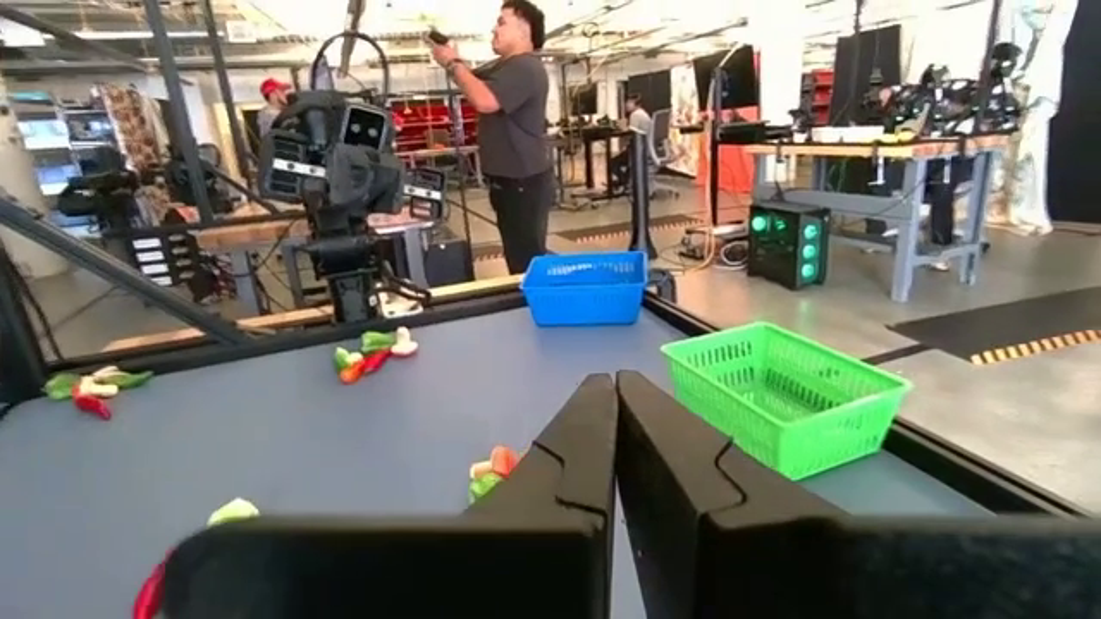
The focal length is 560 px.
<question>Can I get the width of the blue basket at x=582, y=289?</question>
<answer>14 centimeters.</answer>
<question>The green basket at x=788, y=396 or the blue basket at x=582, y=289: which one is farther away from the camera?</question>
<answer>The blue basket.</answer>
